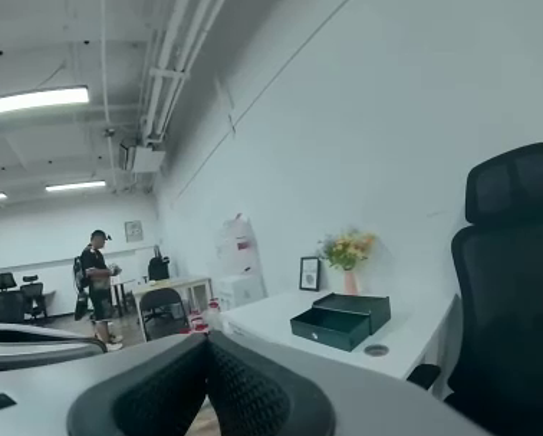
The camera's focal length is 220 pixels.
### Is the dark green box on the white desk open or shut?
Open

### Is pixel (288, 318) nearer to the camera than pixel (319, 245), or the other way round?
Pixel (288, 318).

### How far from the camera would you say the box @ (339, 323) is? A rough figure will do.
75 cm.

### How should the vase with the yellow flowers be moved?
Grip the body of the vase gently and keep it upright so that it doesn't tip or crush the flowers.

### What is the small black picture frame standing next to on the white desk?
A vase of flowers

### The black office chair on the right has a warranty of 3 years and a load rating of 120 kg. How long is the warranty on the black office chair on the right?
The chair's warranty is 3 years.

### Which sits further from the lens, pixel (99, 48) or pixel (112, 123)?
Pixel (112, 123).

